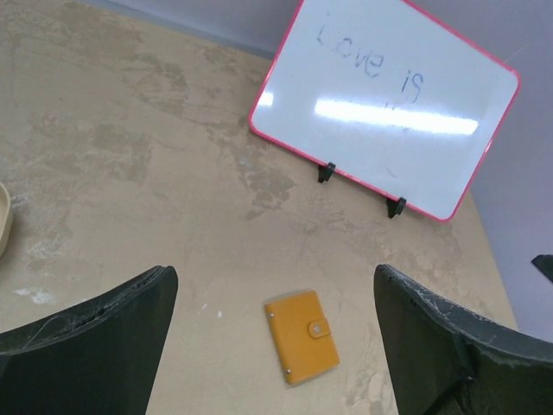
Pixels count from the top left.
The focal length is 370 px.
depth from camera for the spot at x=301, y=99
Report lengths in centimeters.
60.3 cm.
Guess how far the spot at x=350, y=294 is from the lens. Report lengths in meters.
0.571 m.
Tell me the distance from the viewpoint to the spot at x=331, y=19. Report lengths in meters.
0.587 m.
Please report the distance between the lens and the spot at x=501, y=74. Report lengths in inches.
25.1 in.
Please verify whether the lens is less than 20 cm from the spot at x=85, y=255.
No.
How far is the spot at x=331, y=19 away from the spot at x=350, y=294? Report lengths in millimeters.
435 mm.
